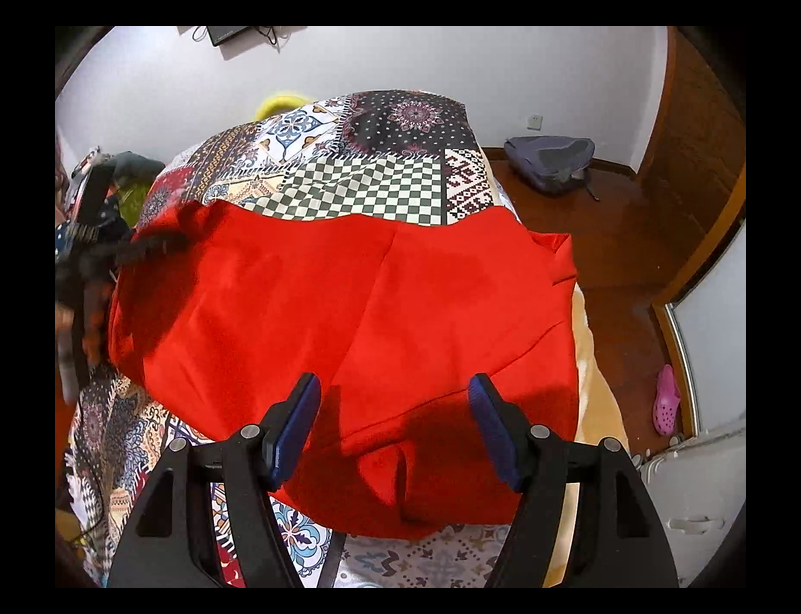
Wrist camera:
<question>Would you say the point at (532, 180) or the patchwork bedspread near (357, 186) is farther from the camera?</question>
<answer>The point at (532, 180)</answer>
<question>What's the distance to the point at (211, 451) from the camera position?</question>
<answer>6.3 cm</answer>
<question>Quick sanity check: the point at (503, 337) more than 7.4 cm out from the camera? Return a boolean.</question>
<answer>True</answer>
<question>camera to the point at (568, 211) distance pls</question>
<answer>94.5 cm</answer>
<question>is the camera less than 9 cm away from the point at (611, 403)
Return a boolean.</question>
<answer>False</answer>
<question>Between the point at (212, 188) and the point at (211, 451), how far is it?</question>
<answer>49.8 cm</answer>
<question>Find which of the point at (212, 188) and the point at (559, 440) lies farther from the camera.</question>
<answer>The point at (212, 188)</answer>
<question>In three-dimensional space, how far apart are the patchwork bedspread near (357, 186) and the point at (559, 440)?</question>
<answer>36.9 cm</answer>
